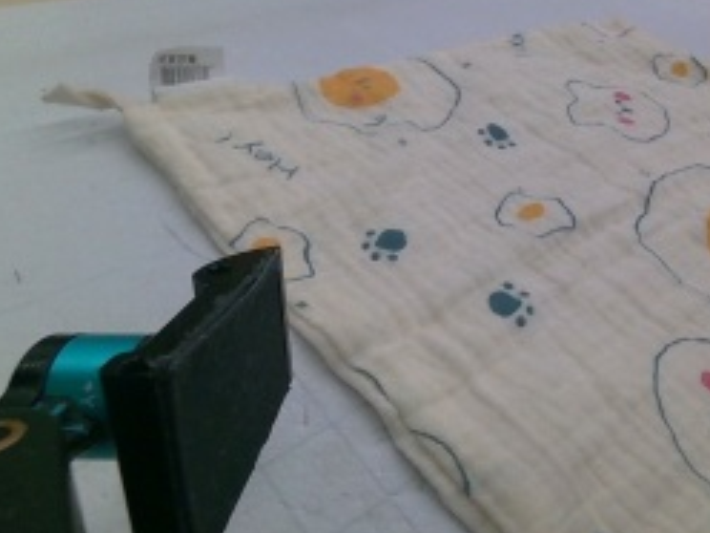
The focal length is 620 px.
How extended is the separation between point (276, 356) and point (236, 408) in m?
0.01

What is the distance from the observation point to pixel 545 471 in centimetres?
14.9

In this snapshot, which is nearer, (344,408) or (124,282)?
(344,408)

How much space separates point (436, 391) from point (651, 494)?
0.06 m

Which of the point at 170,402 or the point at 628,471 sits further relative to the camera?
the point at 628,471

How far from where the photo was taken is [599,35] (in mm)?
347

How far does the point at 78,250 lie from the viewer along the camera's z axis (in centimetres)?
20.4

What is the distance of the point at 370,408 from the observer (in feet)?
0.53

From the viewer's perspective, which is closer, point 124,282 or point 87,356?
point 87,356

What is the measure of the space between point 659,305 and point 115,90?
232 millimetres

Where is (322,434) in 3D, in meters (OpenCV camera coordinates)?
(-0.007, 0.041, 0.157)

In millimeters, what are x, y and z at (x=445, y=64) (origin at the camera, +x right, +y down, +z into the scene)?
(46, -102, 308)

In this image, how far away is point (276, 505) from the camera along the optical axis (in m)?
0.14

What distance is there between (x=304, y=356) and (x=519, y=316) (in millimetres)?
65

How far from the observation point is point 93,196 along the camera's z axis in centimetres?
22.4

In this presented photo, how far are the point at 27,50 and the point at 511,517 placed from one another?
282 millimetres

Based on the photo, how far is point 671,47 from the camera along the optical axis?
343 mm

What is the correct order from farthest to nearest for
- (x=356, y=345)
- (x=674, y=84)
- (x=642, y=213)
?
1. (x=674, y=84)
2. (x=642, y=213)
3. (x=356, y=345)

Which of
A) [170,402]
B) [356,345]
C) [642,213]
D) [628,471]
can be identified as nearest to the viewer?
[170,402]

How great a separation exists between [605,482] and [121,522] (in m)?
0.11

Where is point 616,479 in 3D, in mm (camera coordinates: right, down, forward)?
(65, 53, 147)

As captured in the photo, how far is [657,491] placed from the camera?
0.14 meters

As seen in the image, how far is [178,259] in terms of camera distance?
20.2 cm
